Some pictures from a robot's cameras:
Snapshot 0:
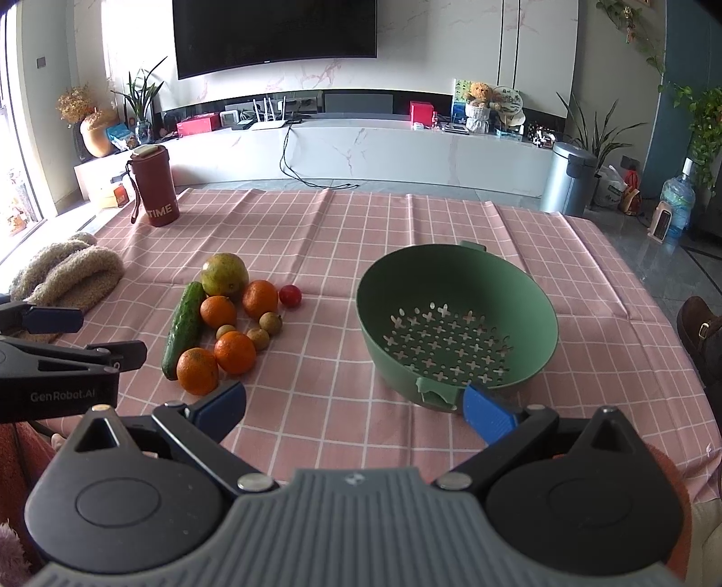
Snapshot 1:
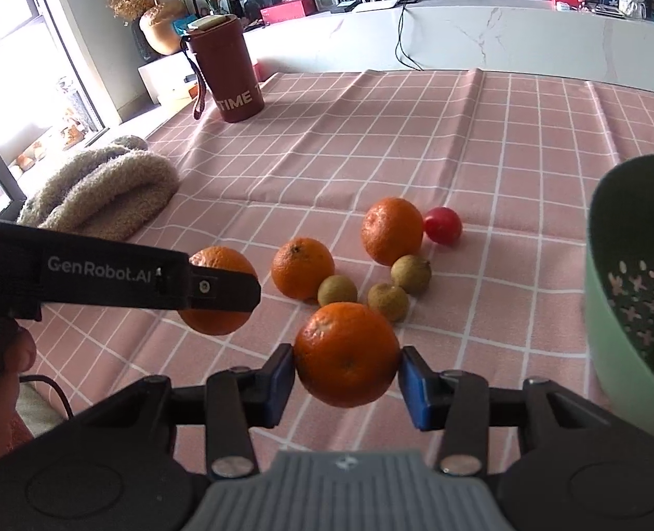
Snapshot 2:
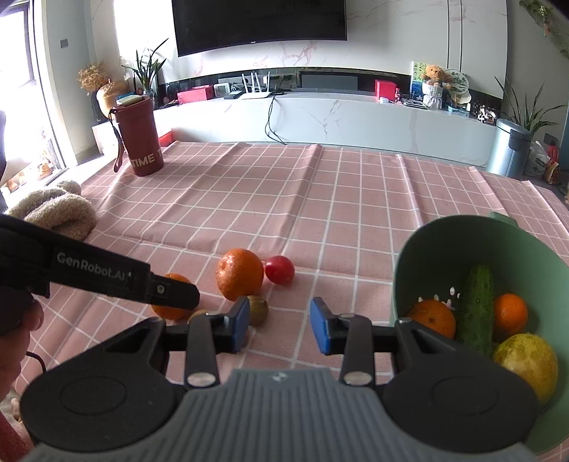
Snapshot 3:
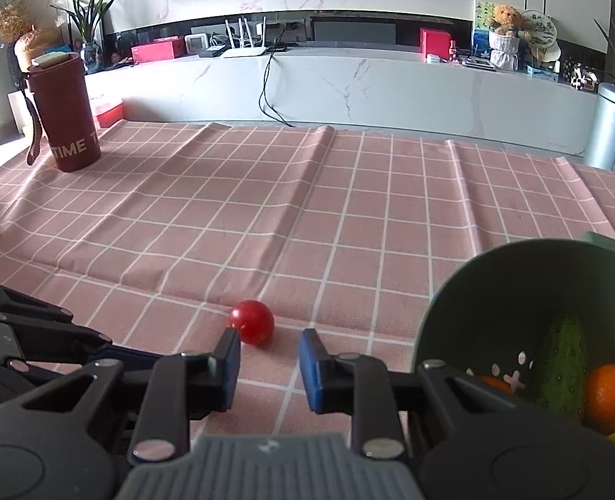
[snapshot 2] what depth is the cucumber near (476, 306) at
Approx. 15.9 cm
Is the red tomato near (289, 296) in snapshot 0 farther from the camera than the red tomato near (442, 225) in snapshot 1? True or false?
True
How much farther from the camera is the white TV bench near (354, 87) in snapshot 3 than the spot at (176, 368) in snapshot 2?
132.4 cm
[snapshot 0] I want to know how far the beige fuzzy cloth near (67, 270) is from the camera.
Approx. 36.4 cm
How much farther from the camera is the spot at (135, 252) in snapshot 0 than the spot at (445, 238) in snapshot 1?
24.2 cm
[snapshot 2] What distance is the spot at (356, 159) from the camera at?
Approx. 45.6 cm
